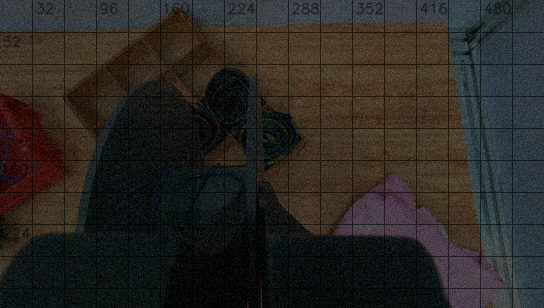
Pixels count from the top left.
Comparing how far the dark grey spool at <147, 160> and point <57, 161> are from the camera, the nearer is the dark grey spool at <147, 160>.
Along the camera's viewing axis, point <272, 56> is 533 millimeters out.
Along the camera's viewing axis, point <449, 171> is 470 millimeters out.
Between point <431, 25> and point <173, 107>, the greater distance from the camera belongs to point <431, 25>.
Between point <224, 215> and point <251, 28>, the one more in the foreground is point <224, 215>.
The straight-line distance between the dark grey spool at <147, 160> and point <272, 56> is 433 millimeters.
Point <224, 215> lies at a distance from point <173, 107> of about 112 millimeters.
